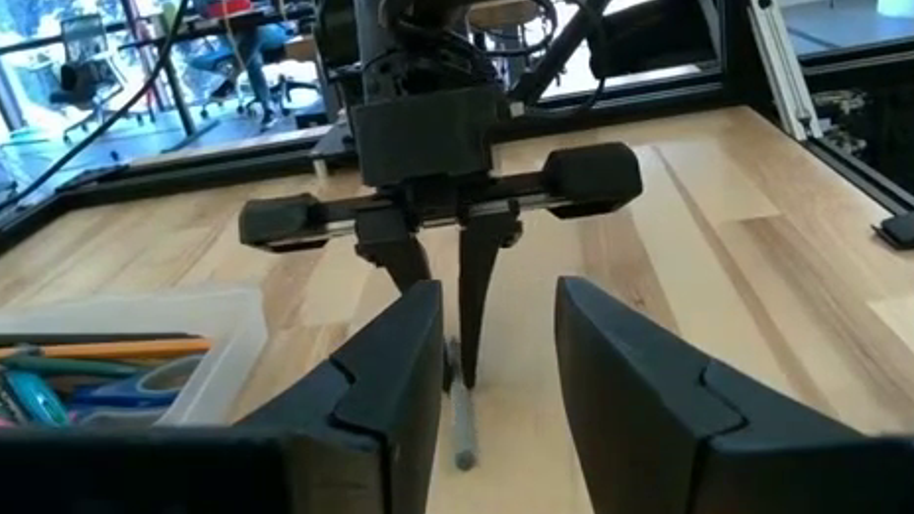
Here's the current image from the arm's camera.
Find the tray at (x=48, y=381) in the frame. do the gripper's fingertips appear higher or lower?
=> Higher
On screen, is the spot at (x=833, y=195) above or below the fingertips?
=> Above
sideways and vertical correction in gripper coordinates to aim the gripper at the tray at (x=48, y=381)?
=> Left 22 cm, then down 15 cm
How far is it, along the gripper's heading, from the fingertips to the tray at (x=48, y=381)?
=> 19 cm
